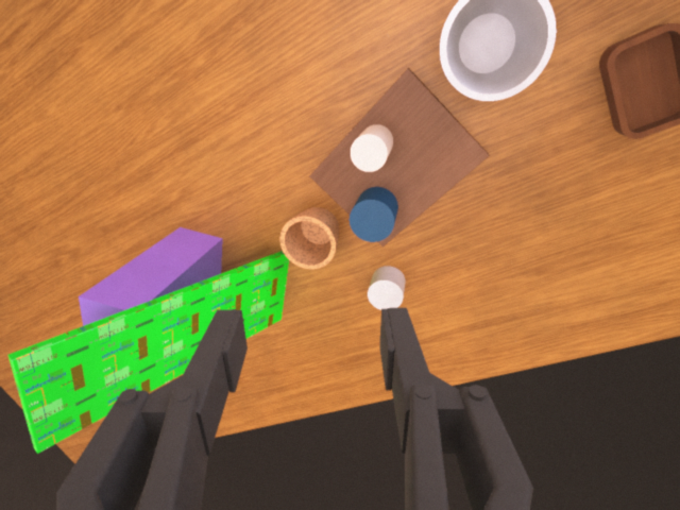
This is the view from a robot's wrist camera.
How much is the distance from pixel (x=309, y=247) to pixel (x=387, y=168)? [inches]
4.6
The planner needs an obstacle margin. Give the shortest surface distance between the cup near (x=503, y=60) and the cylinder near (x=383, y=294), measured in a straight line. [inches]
7.3
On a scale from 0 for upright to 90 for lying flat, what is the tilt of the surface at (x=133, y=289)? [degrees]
0
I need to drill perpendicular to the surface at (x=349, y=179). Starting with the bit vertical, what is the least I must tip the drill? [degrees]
0
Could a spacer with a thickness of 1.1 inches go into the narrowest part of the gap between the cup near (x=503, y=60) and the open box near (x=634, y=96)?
Yes.
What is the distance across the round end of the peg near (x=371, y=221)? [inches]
1.6
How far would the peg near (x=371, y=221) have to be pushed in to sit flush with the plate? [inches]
1.5
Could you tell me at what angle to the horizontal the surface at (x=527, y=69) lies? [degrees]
85
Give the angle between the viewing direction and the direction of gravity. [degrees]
29
